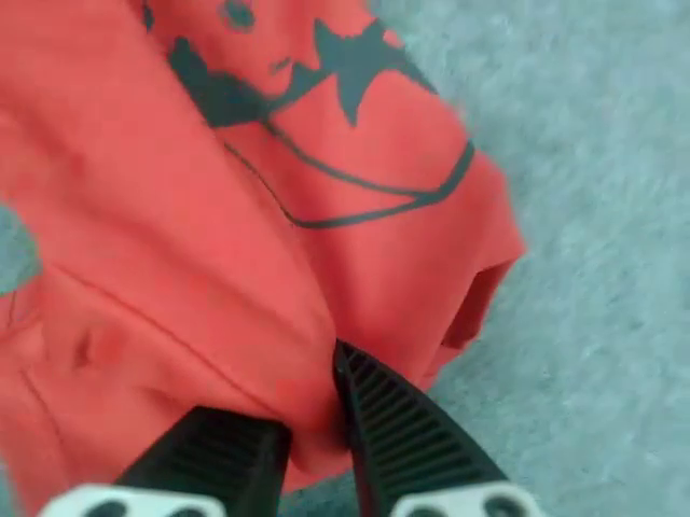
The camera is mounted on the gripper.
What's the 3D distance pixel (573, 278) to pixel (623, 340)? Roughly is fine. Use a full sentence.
Pixel (573, 278) and pixel (623, 340) sit about 0.06 meters from each other.

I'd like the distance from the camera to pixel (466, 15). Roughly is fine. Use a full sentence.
The range from the camera to pixel (466, 15) is 0.19 meters.

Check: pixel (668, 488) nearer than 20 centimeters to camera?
no

